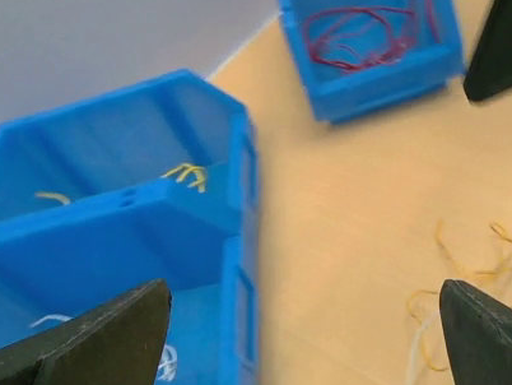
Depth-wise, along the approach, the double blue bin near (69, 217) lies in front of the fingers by 15.9 cm.
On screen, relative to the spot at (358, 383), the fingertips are higher.
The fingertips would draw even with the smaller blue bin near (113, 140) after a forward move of 30.1 cm.
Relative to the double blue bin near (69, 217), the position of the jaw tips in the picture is lower.
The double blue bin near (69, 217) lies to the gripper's left.
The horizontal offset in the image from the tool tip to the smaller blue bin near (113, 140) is 20.1 cm left.
